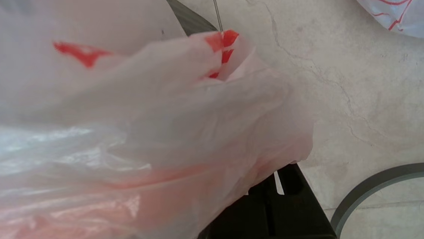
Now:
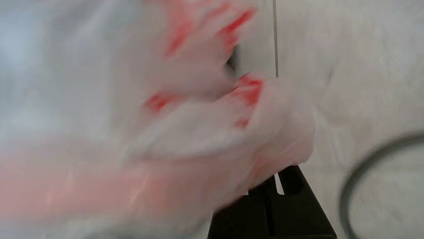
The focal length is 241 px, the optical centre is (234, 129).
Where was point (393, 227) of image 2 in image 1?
out of view
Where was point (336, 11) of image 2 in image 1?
[287, 61]
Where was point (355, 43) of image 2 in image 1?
[312, 88]
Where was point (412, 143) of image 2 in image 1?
[391, 177]
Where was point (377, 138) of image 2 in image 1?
[354, 176]
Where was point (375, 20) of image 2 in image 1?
[327, 65]
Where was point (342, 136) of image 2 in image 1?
[318, 177]
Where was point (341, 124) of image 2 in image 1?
[314, 166]
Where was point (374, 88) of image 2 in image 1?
[340, 128]
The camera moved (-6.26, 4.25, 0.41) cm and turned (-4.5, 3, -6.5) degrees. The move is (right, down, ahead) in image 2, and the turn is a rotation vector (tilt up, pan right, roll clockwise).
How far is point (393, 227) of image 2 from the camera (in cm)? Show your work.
Match in image 1: out of view, so can't triangulate
Depth by eye ≈ 39.0 cm
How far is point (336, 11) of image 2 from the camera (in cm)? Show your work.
Match in image 1: (287, 61)
Lens distortion: small
With the camera's turn undone = (287, 61) rotated by (4.5, -3, 6.5) degrees = (284, 47)
Parallax in x = 284 − 336 = -52 px
Pixels from centre = 284 − 234 = 50 px
Depth = (focal length × move right − pixels from centre × move ahead) / parallax = (241 × (-6.26) − 50 × 0.41) / (-52) = (-1508.66 − 20.5) / (-52) = -1529.16 / (-52) = 29.4 cm
